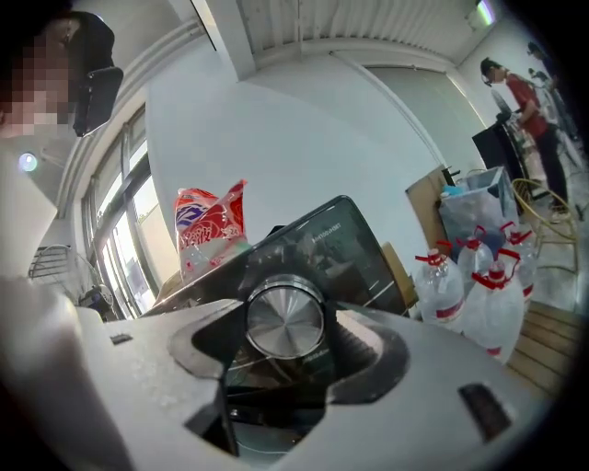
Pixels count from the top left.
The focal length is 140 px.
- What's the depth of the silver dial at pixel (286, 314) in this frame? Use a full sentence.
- In this image, the depth of the silver dial at pixel (286, 314) is roughly 3.4 inches.
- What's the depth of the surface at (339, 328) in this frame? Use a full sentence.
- In this image, the depth of the surface at (339, 328) is roughly 2.8 inches.
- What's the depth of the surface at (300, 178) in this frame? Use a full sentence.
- In this image, the depth of the surface at (300, 178) is roughly 33.7 inches.
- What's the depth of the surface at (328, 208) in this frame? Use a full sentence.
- In this image, the depth of the surface at (328, 208) is roughly 4.6 inches.
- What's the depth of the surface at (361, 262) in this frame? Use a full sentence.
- In this image, the depth of the surface at (361, 262) is roughly 4.4 inches.
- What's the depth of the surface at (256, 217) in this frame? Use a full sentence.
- In this image, the depth of the surface at (256, 217) is roughly 34.3 inches.
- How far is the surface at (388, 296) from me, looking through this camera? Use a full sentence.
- The image puts the surface at (388, 296) at a depth of 4.2 inches.
